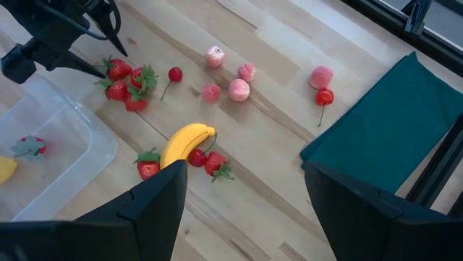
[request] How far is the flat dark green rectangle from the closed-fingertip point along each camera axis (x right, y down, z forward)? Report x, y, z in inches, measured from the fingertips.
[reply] (8.3, -1.1, 9.0)
